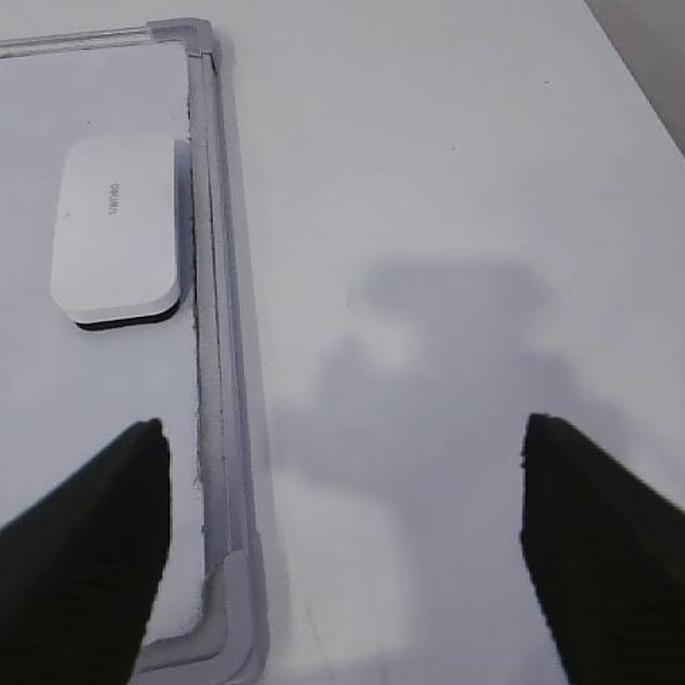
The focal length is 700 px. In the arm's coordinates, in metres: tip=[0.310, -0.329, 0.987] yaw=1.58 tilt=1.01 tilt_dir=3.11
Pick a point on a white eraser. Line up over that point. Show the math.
White eraser: at (114, 277)
Spot straight below the gripper: (307, 648)
Error right in the image ≈ -0.101 m
Error up in the image ≈ 0.169 m
Image right, in the arm's axes = (cos(yaw), sin(yaw)) = (cos(1.58), sin(1.58)) = (-0.009, 1.000)
Image up, in the arm's axes = (-sin(yaw), cos(yaw)) = (-1.000, -0.009)
Move = error right × image right + error up × image up = -0.101 × (-0.009, 1.000) + 0.169 × (-1.000, -0.009) = (-0.168, -0.103) m
Target = tip + move = (0.310, -0.329) + (-0.168, -0.103) = (0.142, -0.432) m
Distance to move = √((-0.168)² + (-0.103)²) = 0.197 m
Lined up before moving (within 0.02 m)? 0.197 ≥ 0.02, so no
